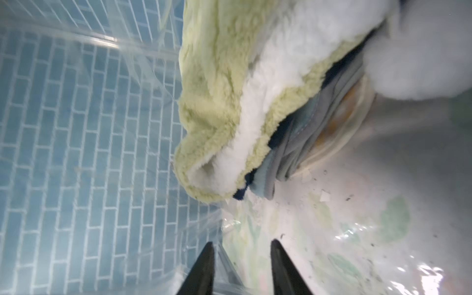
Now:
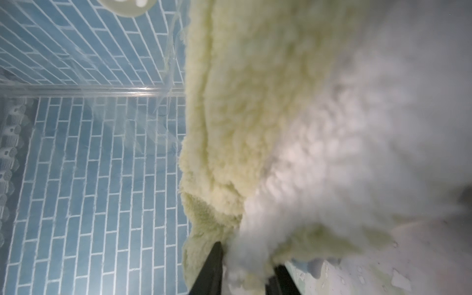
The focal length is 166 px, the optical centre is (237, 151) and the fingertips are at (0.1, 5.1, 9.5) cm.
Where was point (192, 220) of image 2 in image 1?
[191, 126]
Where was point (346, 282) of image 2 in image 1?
[291, 213]
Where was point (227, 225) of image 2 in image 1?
[218, 128]
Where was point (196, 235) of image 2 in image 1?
[192, 132]
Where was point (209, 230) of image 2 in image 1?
[205, 128]
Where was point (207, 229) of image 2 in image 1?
[203, 128]
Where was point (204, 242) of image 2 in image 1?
[199, 135]
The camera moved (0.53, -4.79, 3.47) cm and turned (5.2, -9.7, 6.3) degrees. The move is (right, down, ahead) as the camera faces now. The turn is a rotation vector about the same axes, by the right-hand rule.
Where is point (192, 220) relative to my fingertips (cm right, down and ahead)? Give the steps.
Same point in image 1: (191, 126)
Lens distortion: small, but non-square pixels can throw off triangulation
Estimated depth ≈ 10.3 cm
Right of the camera ≈ -2.8 cm
Down from the camera ≈ 4.0 cm
Offset = (right, down, depth) - fingertips = (-2.8, 4.0, 10.3) - (0.1, 5.1, 9.5) = (-2.9, -1.1, 0.8) cm
Between the fingers? maybe
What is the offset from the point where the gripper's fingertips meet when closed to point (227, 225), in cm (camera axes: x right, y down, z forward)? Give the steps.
Same point in image 1: (218, 128)
Lens distortion: small, but non-square pixels can throw off triangulation
Estimated depth ≈ 9.2 cm
Right of the camera ≈ -0.6 cm
Down from the camera ≈ 3.8 cm
Offset = (right, down, depth) - fingertips = (-0.6, 3.8, 9.2) - (0.1, 5.1, 9.5) = (-0.7, -1.3, -0.3) cm
Between the fingers? maybe
